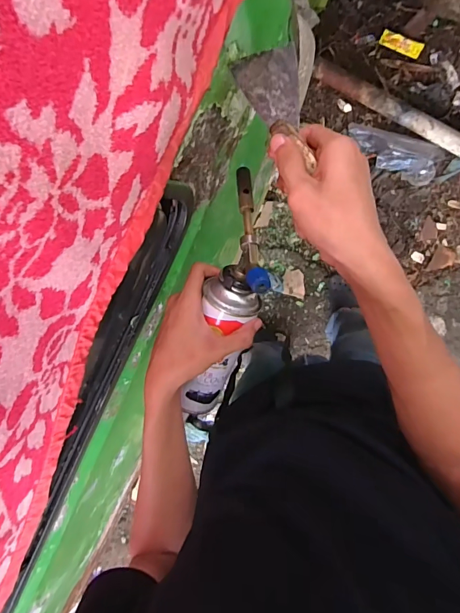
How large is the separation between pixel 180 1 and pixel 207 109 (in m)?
0.111

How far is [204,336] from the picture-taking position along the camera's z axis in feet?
1.285

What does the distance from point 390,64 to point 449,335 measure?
85.5 cm

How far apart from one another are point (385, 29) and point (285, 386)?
1199 mm

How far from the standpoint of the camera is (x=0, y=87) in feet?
0.610

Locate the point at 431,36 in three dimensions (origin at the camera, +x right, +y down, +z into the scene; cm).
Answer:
(57.9, -77.6, 112.8)

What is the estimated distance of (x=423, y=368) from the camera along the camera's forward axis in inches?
12.63

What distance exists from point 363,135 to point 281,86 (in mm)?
1034

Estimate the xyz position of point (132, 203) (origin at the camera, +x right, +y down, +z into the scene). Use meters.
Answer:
(-0.080, -0.084, 0.322)

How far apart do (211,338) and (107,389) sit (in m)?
0.195

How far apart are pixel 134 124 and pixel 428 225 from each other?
1.228 meters

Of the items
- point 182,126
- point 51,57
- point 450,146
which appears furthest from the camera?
point 450,146

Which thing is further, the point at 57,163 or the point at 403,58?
the point at 403,58

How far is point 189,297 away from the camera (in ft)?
1.313

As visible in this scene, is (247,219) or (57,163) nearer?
(57,163)

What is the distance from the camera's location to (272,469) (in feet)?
1.213

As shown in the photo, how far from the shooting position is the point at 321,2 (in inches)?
47.30

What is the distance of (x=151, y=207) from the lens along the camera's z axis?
34.4 centimetres

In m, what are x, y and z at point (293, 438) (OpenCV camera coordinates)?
(0.063, 0.130, 0.388)

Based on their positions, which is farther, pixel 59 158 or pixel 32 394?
pixel 32 394

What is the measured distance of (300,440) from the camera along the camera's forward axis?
380 millimetres

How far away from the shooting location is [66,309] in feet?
1.120

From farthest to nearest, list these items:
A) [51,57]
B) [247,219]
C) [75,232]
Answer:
[247,219], [75,232], [51,57]
